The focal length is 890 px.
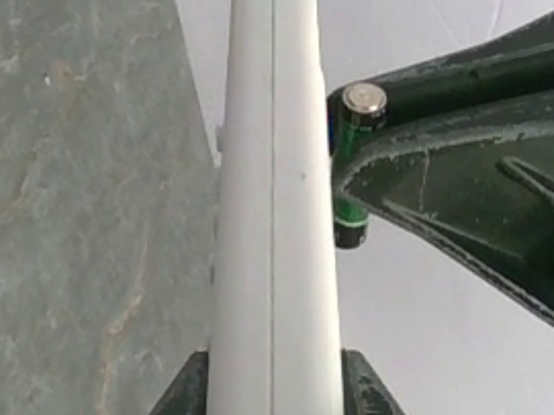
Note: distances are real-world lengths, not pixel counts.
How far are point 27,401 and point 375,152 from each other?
301mm

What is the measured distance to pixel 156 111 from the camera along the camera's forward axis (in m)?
0.663

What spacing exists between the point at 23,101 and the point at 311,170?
1.203 ft

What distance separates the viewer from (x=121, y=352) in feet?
1.738

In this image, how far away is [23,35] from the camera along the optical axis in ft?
1.578

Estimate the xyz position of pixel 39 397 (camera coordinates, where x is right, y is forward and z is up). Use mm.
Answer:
(-116, 429, -93)

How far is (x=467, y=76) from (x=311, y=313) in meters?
0.090

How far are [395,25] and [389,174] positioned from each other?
2.000 feet

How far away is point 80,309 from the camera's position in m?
0.488

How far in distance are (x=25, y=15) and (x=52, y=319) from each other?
16.7 centimetres

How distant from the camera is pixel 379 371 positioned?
2.819ft

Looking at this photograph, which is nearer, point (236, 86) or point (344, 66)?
point (236, 86)

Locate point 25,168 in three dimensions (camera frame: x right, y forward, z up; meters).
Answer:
(-0.129, 0.458, 0.019)

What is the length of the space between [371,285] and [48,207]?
1.403 feet

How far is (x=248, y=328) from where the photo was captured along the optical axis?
11.1cm

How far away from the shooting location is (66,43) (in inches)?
21.00

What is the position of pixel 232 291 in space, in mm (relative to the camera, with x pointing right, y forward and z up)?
(-6, 116, -11)

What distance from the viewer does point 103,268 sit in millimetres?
529

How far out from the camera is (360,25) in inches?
30.44
